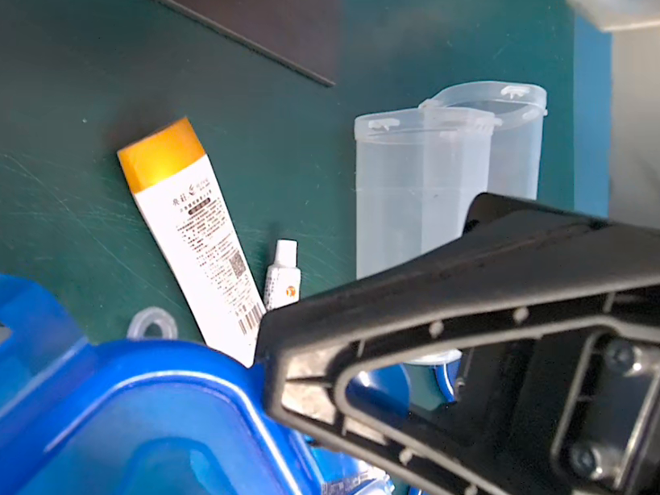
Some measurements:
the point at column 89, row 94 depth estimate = 22.1 centimetres
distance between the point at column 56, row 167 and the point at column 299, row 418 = 16.1 centimetres
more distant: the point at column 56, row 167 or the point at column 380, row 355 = the point at column 56, row 167
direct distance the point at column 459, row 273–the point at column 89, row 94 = 18.1 centimetres
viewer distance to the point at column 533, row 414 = 11.9 centimetres
